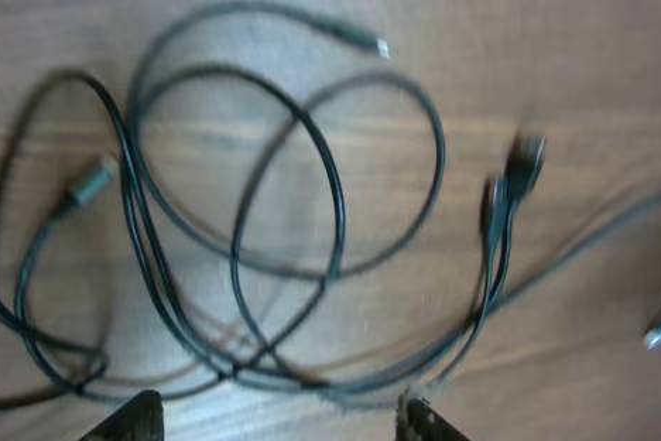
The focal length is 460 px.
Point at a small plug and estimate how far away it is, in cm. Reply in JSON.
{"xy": [98, 177], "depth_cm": 24.4}
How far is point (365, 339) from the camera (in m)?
0.311
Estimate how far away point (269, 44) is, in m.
0.239
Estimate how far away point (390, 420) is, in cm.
33.9
